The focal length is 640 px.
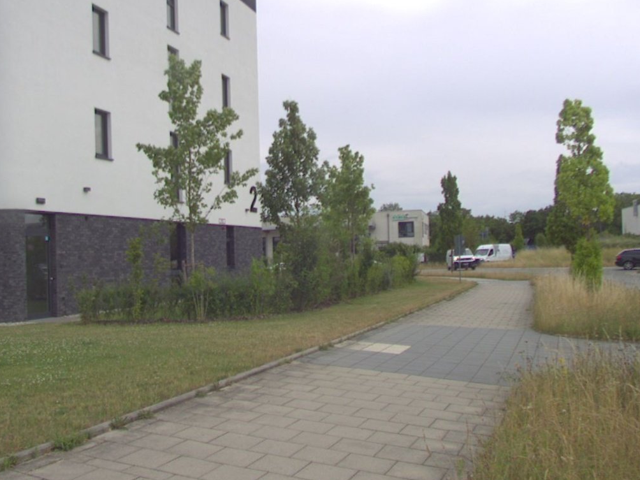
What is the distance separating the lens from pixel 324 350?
9.57m

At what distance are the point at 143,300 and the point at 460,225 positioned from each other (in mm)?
38471

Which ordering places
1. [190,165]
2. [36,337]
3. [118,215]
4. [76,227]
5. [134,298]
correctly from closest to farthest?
[36,337]
[134,298]
[190,165]
[76,227]
[118,215]

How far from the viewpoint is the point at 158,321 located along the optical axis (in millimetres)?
14073

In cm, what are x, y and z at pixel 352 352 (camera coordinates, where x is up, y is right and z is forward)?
(-165, 47, 972)

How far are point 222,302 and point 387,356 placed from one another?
5.60 metres

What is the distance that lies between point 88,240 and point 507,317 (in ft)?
38.5

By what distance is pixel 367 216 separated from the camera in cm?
2922

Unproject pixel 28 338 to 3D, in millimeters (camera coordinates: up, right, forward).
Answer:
(-1856, -5643, 11682)

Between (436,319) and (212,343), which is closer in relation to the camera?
(212,343)

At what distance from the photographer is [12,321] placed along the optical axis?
1546cm

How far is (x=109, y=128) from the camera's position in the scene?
19626mm

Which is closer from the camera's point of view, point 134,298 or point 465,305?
point 134,298

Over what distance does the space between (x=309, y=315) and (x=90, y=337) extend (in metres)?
5.46

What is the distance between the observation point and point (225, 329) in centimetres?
1234

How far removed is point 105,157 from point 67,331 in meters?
7.84

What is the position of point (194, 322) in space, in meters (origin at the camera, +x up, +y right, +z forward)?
(-1.75, -2.70, 13.51)

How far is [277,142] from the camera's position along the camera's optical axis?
22.1 meters

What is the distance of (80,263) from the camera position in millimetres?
17937

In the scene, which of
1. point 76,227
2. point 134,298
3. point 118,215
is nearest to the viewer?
point 134,298

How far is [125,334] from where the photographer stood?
1171 cm

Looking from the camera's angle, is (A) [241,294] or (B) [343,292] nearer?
(A) [241,294]

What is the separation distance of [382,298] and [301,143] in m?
6.09
